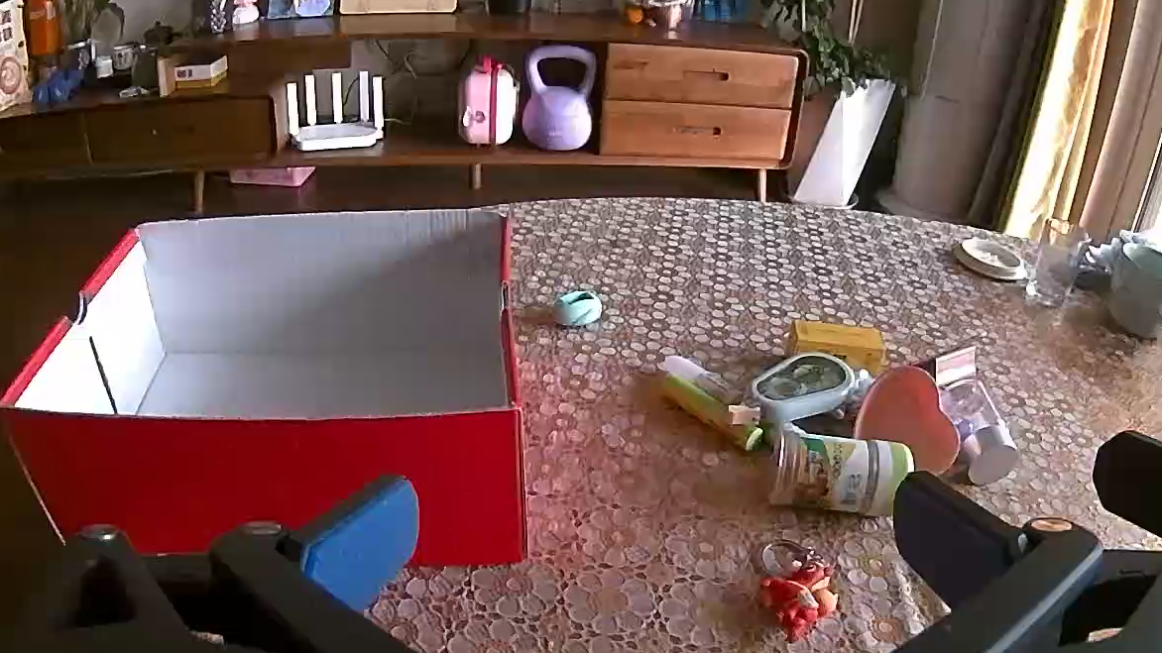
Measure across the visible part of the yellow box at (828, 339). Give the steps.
Real size ~ 7.5 cm
Opposite edges: (789, 330), (885, 353)
Apparent size = sqrt((885 - 789)**2 + (353 - 330)**2) = 99 px
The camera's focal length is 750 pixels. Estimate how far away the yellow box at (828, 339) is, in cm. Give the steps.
Distance = focal length * real size / apparent size = 750 * 7.5 / 99 = 56.8 cm
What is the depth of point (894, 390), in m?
0.47
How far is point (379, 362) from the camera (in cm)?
50.7
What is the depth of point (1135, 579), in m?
0.08
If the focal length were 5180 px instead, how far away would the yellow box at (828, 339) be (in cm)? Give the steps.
Distance = focal length * real size / apparent size = 5180 * 7.5 / 99 = 392.4 cm
